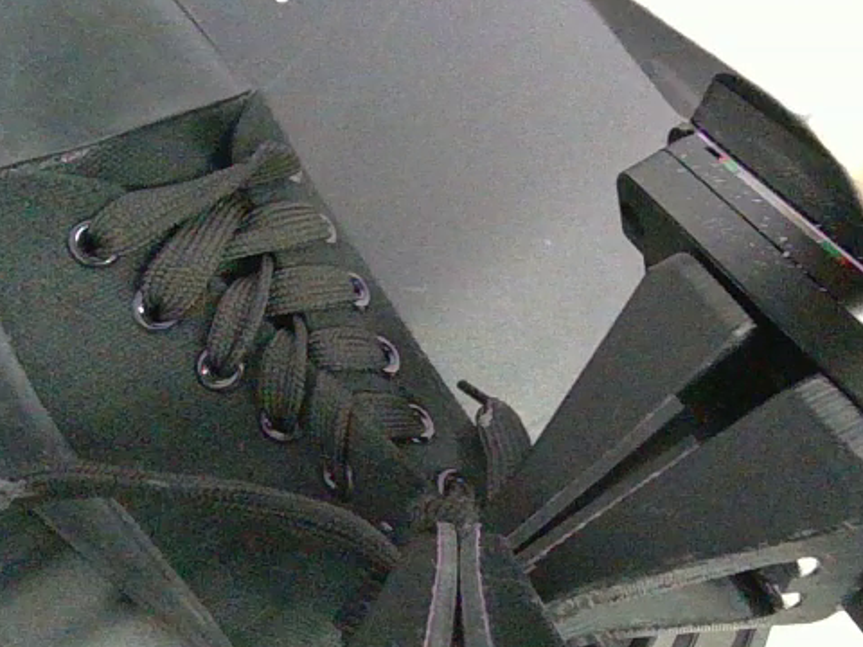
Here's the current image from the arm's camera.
Question: aligned with the shoe within 39 mm?
Answer: No

Question: Give the along-axis distance from the fingertip plane to the shoe.
Answer: 51 mm

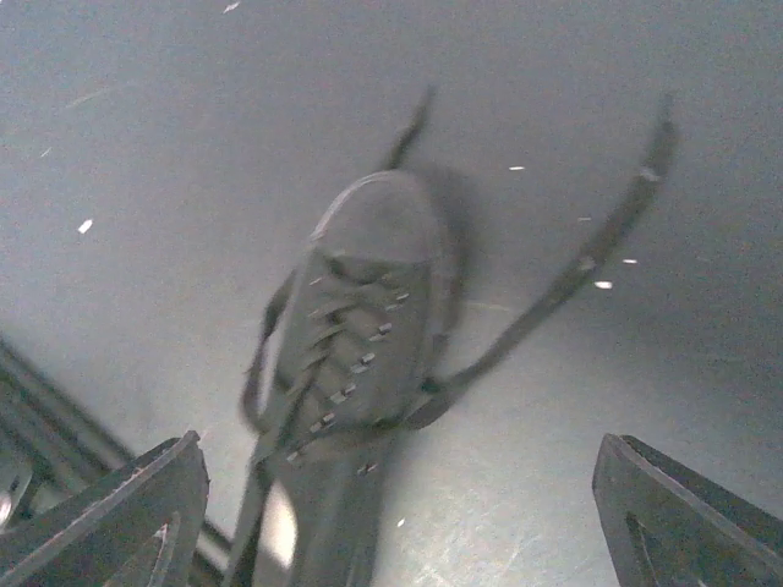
Question: Give the along-axis distance from the fingertip plane to the shoe at (362, 308).
Answer: 132 mm

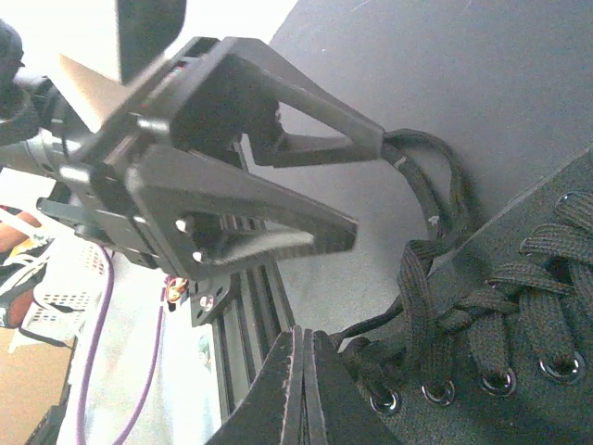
Question: Give the along-axis distance from the fingertip plane to the shoe at (478, 354).
Answer: 6 mm

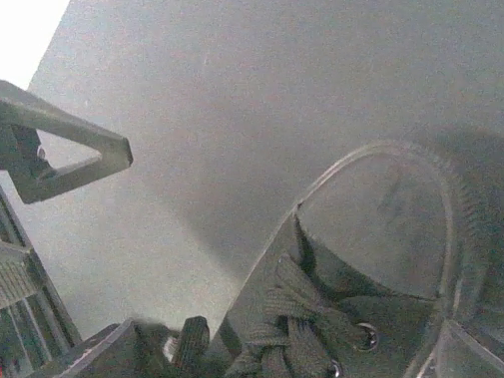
Question: Give the along-axis distance from the fingertip plane to the shoe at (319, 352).
Answer: 24 mm

